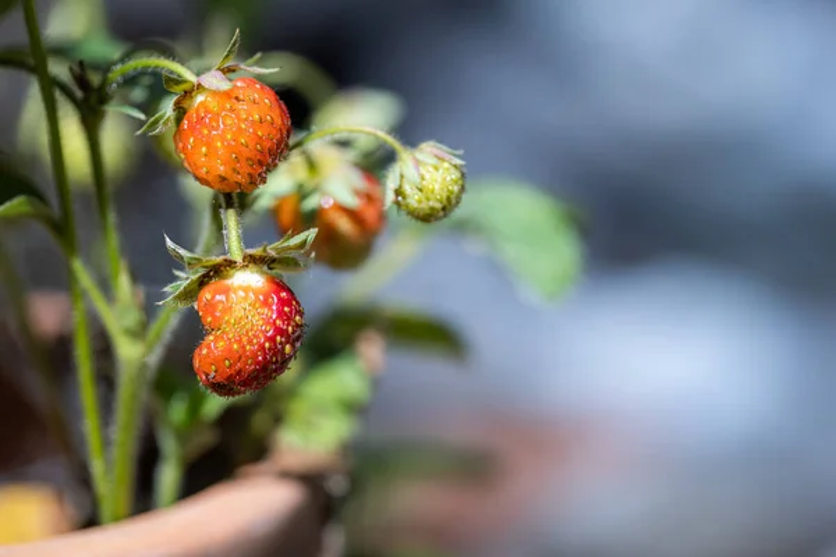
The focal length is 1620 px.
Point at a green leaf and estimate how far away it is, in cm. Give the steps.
Location: (388, 326)
Edge pixels: (312, 329), (460, 336)
Apparent size = √((460 - 312)² + (336 - 329)²) = 148 px
True size ≈ 3.0 cm
Distance from the camera = focal length · true size / apparent size = 1620 · 3.0 / 148 = 32.8 cm
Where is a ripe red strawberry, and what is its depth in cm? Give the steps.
Location: (247, 332)
Edge pixels: (222, 396), (269, 276)
Apparent size = √((269 - 222)² + (396 - 276)²) = 129 px
True size ≈ 1.8 cm
Distance from the camera = focal length · true size / apparent size = 1620 · 1.8 / 129 = 22.6 cm
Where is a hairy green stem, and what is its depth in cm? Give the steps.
Location: (127, 429)
Edge pixels: (120, 520), (133, 344)
Apparent size = √((133 - 120)² + (520 - 344)²) = 176 px
True size ≈ 2.9 cm
Distance from the camera = focal length · true size / apparent size = 1620 · 2.9 / 176 = 26.7 cm
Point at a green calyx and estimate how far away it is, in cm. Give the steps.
Location: (226, 265)
Edge pixels: (165, 288), (310, 247)
Apparent size = √((310 - 165)² + (288 - 247)²) = 151 px
True size ≈ 2.1 cm
Distance from the camera = focal length · true size / apparent size = 1620 · 2.1 / 151 = 22.5 cm
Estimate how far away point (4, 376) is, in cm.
34.9
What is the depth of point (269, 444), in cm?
29.3
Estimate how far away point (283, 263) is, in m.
0.230
